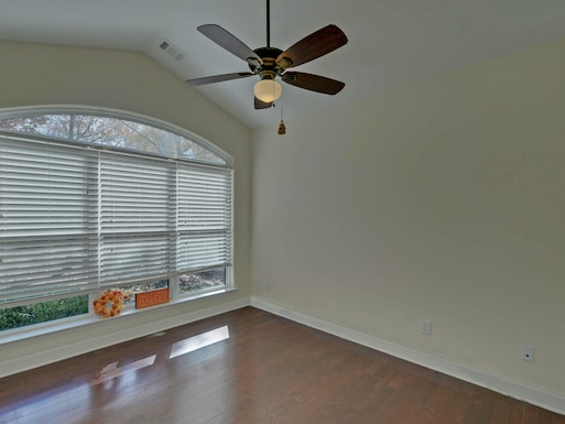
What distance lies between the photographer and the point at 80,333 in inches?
114

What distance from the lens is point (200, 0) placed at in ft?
7.89

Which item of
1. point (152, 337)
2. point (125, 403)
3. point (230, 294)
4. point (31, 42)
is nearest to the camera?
point (125, 403)

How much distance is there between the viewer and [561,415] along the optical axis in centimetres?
230

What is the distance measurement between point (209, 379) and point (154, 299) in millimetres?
1355

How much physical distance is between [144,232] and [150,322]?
1.04 metres

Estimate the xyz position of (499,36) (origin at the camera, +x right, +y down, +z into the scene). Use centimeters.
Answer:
(160, -130, 240)

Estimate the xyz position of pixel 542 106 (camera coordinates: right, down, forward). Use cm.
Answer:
(190, -78, 241)

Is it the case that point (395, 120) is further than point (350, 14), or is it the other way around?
point (395, 120)

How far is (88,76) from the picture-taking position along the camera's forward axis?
2.90m

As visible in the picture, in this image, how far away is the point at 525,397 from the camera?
2.45 m

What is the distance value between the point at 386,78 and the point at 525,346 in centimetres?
252

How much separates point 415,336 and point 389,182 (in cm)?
151

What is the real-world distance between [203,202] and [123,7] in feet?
7.42

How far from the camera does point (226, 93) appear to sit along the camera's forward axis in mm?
3713

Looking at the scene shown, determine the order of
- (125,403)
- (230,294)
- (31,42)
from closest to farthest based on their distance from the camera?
(125,403)
(31,42)
(230,294)

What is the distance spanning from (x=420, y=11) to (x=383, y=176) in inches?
55.9

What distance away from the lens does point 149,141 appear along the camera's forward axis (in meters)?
3.45

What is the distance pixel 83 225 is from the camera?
2940 millimetres

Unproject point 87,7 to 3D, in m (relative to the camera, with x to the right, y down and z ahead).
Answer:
(-1.52, -1.60, 2.27)

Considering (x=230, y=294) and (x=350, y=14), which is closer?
(x=350, y=14)

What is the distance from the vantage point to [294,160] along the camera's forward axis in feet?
13.1

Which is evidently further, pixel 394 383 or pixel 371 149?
pixel 371 149
